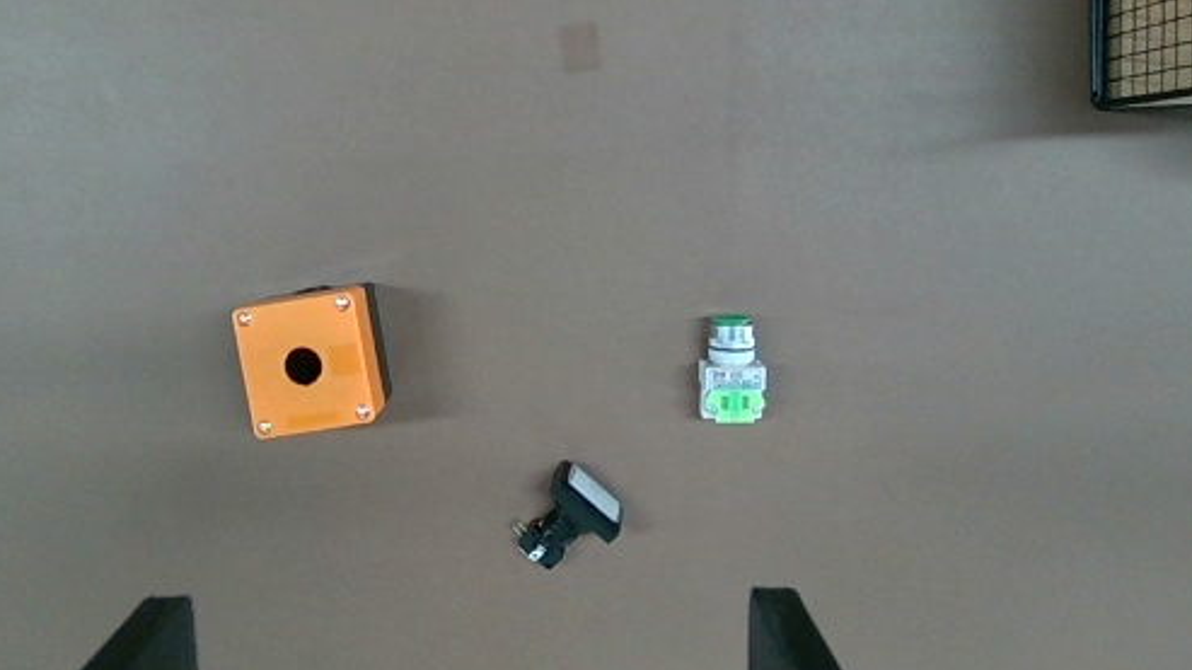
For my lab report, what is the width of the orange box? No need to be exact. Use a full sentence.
Width-wise, the orange box comes in at 8 centimetres.

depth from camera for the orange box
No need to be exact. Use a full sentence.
Measured from the camera, the orange box is 53 centimetres away.

